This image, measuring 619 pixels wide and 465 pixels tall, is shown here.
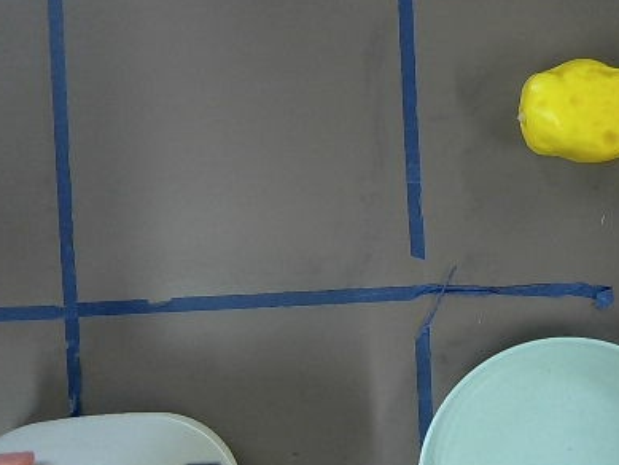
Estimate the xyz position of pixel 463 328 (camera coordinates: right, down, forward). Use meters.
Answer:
(0.107, 0.067, 0.507)

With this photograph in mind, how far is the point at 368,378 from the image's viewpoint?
518 mm

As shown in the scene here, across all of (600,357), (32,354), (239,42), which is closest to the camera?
(600,357)

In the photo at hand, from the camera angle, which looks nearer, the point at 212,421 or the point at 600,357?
the point at 600,357

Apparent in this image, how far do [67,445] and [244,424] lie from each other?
0.408ft

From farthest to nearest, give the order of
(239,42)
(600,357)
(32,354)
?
(32,354) → (239,42) → (600,357)

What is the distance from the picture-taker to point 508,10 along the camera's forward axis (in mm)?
487

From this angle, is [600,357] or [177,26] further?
[177,26]

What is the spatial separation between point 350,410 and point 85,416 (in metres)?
0.188

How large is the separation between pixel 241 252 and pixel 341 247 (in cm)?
7.0

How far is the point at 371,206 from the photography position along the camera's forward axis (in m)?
0.509

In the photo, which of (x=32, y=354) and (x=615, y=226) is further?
(x=32, y=354)

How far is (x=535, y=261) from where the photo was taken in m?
0.497

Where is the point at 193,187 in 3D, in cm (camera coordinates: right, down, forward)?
(-8.0, -3.2, 52.4)

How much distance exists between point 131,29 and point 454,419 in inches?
13.72

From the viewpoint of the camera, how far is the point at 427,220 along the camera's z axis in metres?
0.505

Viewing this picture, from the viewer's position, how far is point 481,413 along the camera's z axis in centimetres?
49.8

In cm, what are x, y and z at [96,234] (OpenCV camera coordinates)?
(-14.8, 0.1, 53.6)

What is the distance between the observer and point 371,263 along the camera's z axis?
0.512m

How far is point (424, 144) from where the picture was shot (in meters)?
0.501

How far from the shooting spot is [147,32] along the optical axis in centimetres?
52.1

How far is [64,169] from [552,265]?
13.65 inches

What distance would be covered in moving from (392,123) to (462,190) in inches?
2.64
